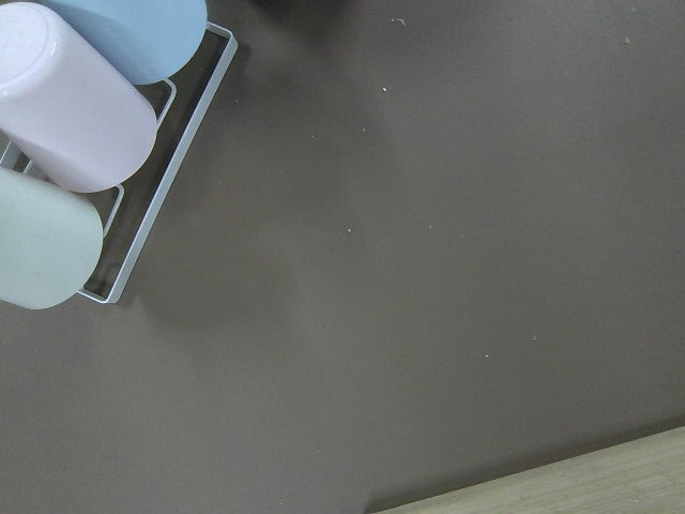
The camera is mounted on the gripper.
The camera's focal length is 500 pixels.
> What's the depth to the surface at 572,328 (centimetres)? Leave out the unit.
35.4
> What's the depth of the surface at 245,245 in this frame (centimetres)? Leave out the unit.
38.0
> how far between the surface at 454,191 and the surface at 245,245
(in centimetres) Leave out the unit.
16.2
> What's the camera depth reading for the surface at 285,439 (centimetres)? Leave out the unit.
36.5
> How far off is the surface at 201,172 from whoever took this picture (centimetres)? Leave out the unit.
38.7
